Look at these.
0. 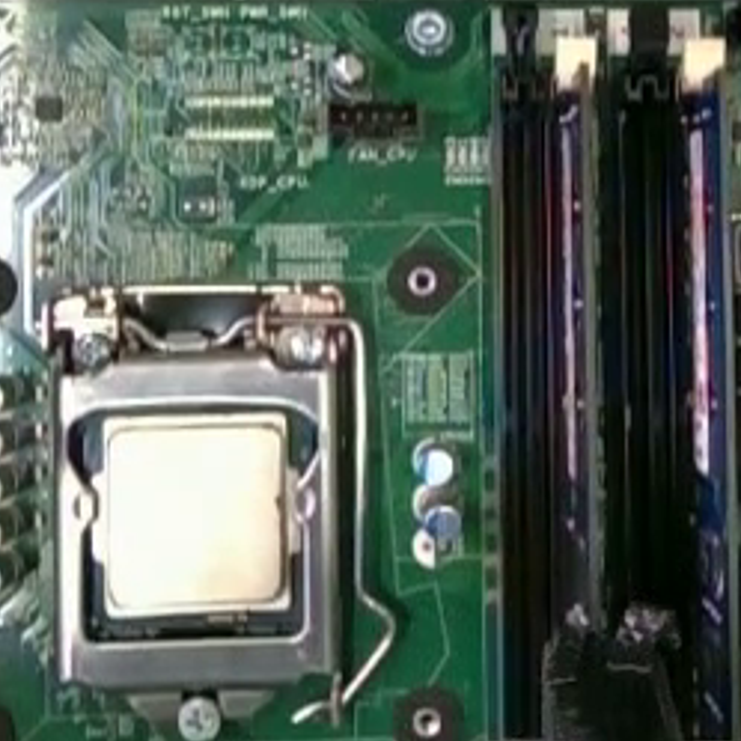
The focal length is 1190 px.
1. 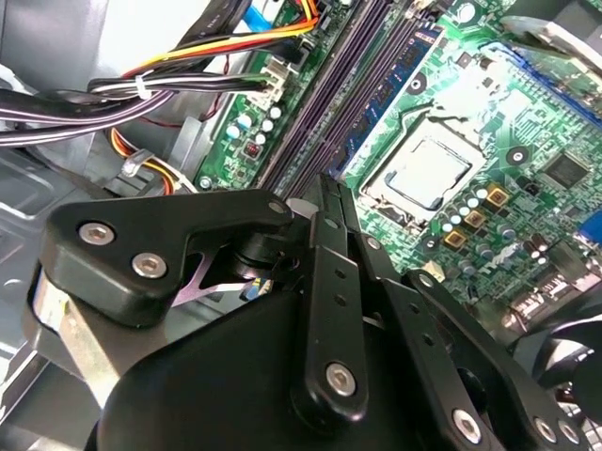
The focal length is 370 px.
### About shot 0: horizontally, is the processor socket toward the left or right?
Left.

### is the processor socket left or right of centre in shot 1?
Right.

